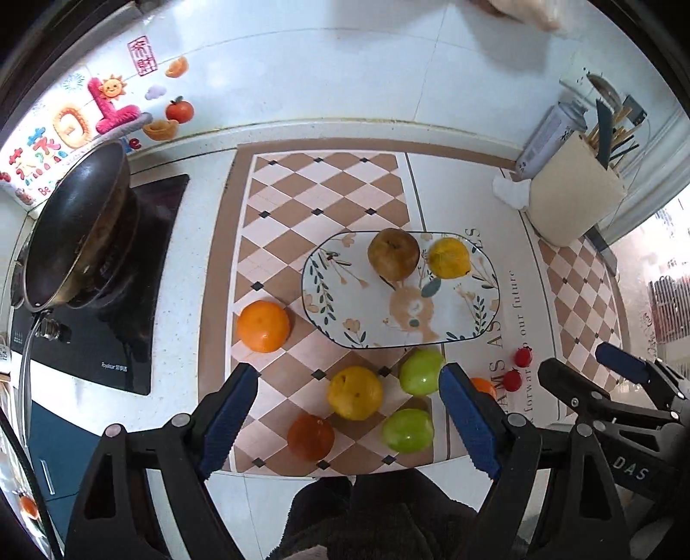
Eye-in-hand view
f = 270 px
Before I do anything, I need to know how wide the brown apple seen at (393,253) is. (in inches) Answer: 2.5 inches.
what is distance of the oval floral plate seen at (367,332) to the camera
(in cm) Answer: 33.1 centimeters.
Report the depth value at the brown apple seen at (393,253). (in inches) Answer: 12.2 inches.
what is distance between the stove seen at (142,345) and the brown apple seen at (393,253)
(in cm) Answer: 38.9 centimeters.
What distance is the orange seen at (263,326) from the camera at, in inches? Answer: 11.5 inches.
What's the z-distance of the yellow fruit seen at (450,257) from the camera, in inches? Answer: 12.6 inches.
